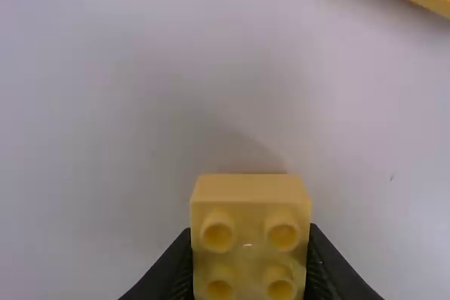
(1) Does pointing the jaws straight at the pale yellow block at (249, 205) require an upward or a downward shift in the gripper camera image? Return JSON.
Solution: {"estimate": "up"}
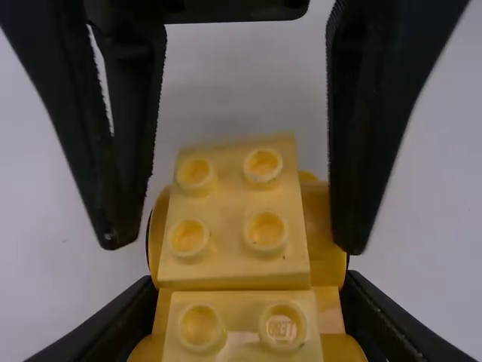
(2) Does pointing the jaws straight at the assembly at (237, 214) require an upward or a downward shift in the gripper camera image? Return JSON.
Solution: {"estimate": "up"}
